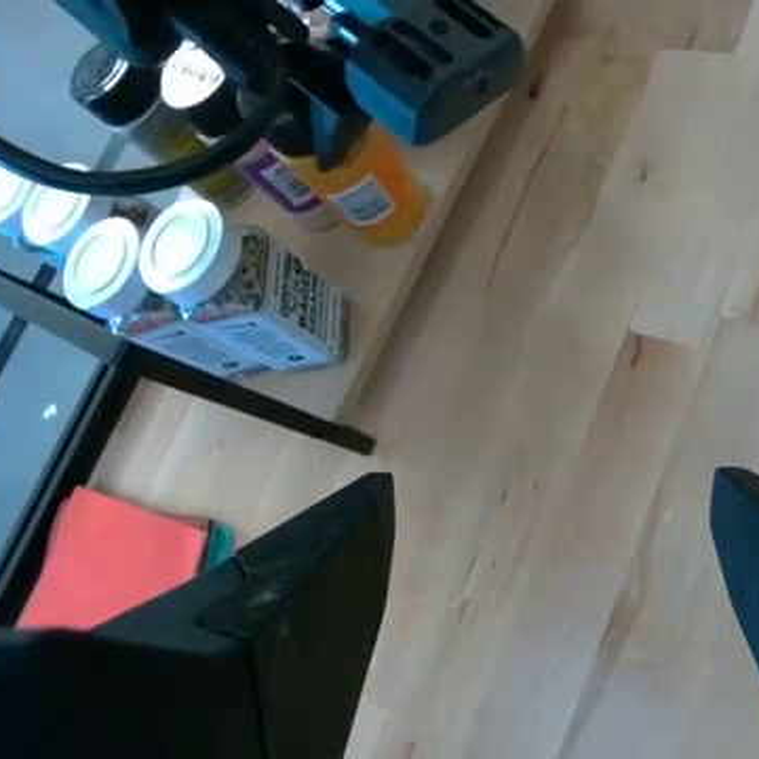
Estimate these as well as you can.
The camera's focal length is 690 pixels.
Q1. Please report the up or down distance, in the wrist camera image, between the gripper's pointing line and the black cap @ [114, 87]. In millimeters, please. Use signs: + is up.
A1. 81

Q2. In gripper-forward terms, how far away is the black cap @ [114, 87] from the tips? In millimeters, please.
A2. 282

Q3. Compute the lateral displacement of the black cap @ [114, 87] from the center of the fingertips. In millimeters, please. Use signs: + is right.
A3. -200

